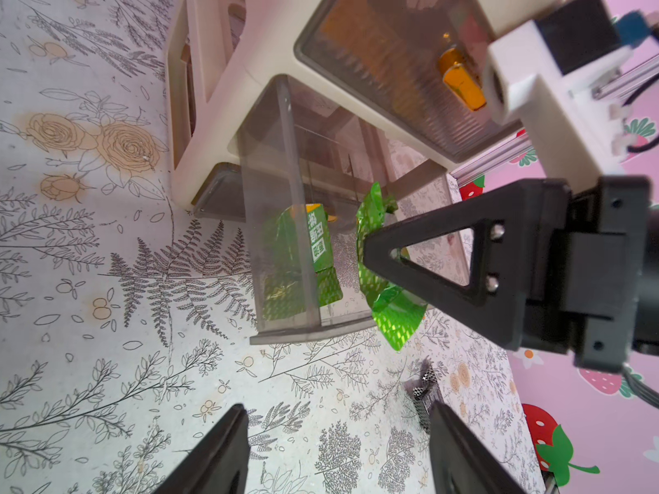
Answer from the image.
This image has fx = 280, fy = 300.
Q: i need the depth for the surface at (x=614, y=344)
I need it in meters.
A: Estimated at 0.079 meters.
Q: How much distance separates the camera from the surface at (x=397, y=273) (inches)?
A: 5.1 inches or so.
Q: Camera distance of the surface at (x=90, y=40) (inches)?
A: Looks like 9.5 inches.
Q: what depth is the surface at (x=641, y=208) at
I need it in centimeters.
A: Looks like 7.7 centimeters.
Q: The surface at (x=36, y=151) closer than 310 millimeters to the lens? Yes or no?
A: Yes.
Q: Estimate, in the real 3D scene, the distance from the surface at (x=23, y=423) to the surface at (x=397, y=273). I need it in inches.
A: roughly 8.1 inches
